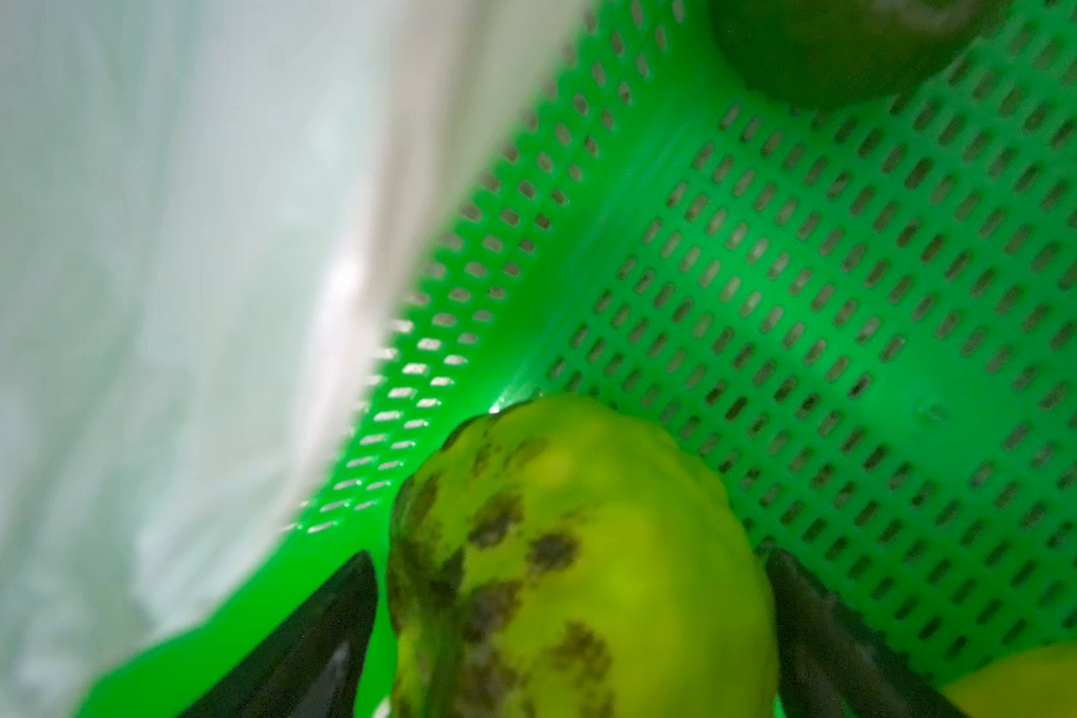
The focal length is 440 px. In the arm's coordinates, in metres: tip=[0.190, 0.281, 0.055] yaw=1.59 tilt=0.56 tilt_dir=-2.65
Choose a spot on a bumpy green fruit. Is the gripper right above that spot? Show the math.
Bumpy green fruit: pixel (583, 532)
Going straight down, the gripper lands at: (565, 574)
Error right in the image ~ 0.010 m
Error up in the image ~ 0.020 m
Image right, in the arm's axes = (cos(yaw), sin(yaw)) = (cos(1.59), sin(1.59)) = (-0.019, 1.000)
Image up, in the arm's axes = (-sin(yaw), cos(yaw)) = (-1.000, -0.019)
Move = error right * image right + error up * image up = 0.010 * (-0.019, 1.000) + 0.020 * (-1.000, -0.019) = (-0.020, 0.010) m
Goal = tip + move = (0.190, 0.281) + (-0.020, 0.010) = (0.170, 0.291) m
Length of the move = sqrt((-0.020)**2 + 0.010**2) = 0.022 m
Lined up (within 0.02 m)? 0.022 >= 0.02, so no
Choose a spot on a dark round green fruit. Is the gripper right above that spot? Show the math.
Dark round green fruit: pixel (852, 13)
Going straight down, the gripper lands at: (565, 574)
Error right in the image ~ 0.056 m
Error up in the image ~ 0.104 m
Image right, in the arm's axes = (cos(yaw), sin(yaw)) = (cos(1.59), sin(1.59)) = (-0.019, 1.000)
Image up, in the arm's axes = (-sin(yaw), cos(yaw)) = (-1.000, -0.019)
Move = error right * image right + error up * image up = 0.056 * (-0.019, 1.000) + 0.104 * (-1.000, -0.019) = (-0.105, 0.054) m
Goal = tip + move = (0.190, 0.281) + (-0.105, 0.054) = (0.085, 0.335) m
Length of the move = sqrt((-0.105)**2 + 0.054**2) = 0.118 m
Lined up (within 0.02 m)? 0.118 >= 0.02, so no
